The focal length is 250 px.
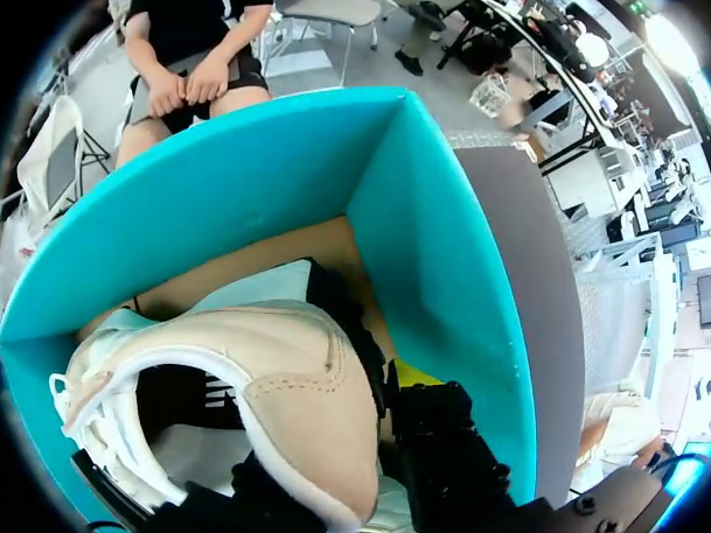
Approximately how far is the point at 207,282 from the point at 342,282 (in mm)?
112

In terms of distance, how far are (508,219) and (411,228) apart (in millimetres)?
220

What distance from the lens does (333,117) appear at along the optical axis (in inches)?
2.95

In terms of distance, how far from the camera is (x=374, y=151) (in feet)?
0.360

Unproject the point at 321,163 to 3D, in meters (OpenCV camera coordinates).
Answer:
(-0.016, -0.047, 0.106)

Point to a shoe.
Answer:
(285,380)

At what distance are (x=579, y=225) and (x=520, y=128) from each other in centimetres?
97.1

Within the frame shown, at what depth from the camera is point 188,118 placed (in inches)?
18.28

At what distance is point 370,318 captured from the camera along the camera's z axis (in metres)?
0.196

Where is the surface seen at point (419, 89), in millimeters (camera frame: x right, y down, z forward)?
(388, -1141, 1235)

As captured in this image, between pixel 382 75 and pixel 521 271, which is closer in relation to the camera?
pixel 521 271

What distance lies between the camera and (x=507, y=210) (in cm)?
25.6

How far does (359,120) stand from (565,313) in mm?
376

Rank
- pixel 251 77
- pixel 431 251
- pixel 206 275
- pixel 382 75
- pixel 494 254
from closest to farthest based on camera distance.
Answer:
pixel 494 254 < pixel 431 251 < pixel 206 275 < pixel 251 77 < pixel 382 75

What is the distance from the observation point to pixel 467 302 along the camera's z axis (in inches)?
3.44

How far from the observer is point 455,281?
0.090m

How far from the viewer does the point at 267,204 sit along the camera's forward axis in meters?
0.127

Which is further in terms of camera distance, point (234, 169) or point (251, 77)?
point (251, 77)
